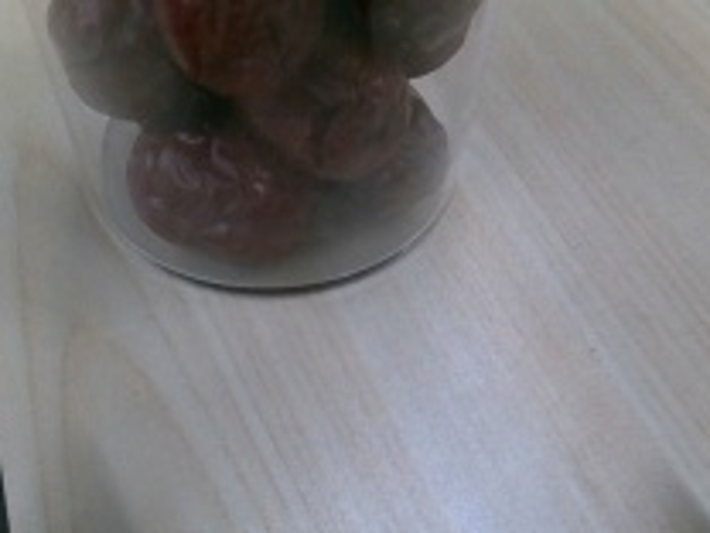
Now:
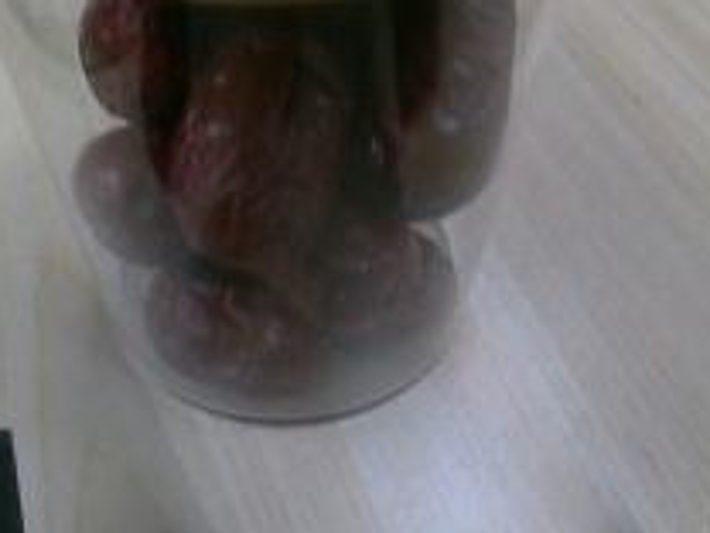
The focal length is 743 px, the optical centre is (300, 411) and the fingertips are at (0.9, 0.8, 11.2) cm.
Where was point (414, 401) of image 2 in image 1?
[406, 270]
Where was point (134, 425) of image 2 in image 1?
[119, 298]
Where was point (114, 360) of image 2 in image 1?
[96, 238]
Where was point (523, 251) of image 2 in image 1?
[511, 130]
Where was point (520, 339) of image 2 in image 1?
[511, 212]
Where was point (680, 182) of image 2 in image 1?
[667, 65]
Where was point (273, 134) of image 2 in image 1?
out of view
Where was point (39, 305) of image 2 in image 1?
[18, 189]
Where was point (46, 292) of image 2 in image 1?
[25, 176]
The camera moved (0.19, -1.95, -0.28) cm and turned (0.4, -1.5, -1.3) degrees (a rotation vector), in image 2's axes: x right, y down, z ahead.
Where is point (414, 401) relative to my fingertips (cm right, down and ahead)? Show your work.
Same point in image 1: (406, 270)
Lens distortion: small
With the camera's turn undone = (406, 270) rotated by (-0.4, 1.5, 1.3) degrees = (429, 277)
Shift in y = 277 - 401 = -124 px
Pixels from centre = 277 - 411 = -134 px
Depth = (focal length * move down - pixels from centre * move ahead) / shift = (743 * (-1.95) - (-134) * (-0.28)) / (-124) = (-1448.85 - 37.52) / (-124) = -1486.37 / (-124) = 12.0 cm
Right of the camera = (x - centre x) * depth / focal length = (414 - 300) * 12.0 / 743 = 1.8 cm
Down from the camera = (y - centre y) * depth / focal length = (401 - 411) * 12.0 / 743 = -0.2 cm
From the fingertips = (right, down, depth) - fingertips = (1.8, -0.2, 12.0) - (0.9, 0.8, 11.2) = (0.9, -1.0, 0.8) cm
Between the fingers? maybe
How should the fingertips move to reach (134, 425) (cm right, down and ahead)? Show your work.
Same point in image 1: (119, 298)
Lens distortion: small
With the camera's turn undone = (119, 298) rotated by (-0.4, 1.5, 1.3) degrees = (142, 300)
Shift in y = 300 - 425 = -125 px
Pixels from centre = 300 - 411 = -111 px
Depth = (focal length * move down - pixels from centre * move ahead) / shift = (743 * (-1.95) - (-111) * (-0.28)) / (-125) = (-1448.85 - 31.08) / (-125) = -1479.93 / (-125) = 11.8 cm
Right of the camera = (x - centre x) * depth / focal length = (134 - 300) * 11.8 / 743 = -2.6 cm
Down from the camera = (y - centre y) * depth / focal length = (425 - 411) * 11.8 / 743 = 0.2 cm
From the fingertips = (right, down, depth) - fingertips = (-2.6, 0.2, 11.8) - (0.9, 0.8, 11.2) = (-3.5, -0.6, 0.6) cm
Between the fingers? maybe
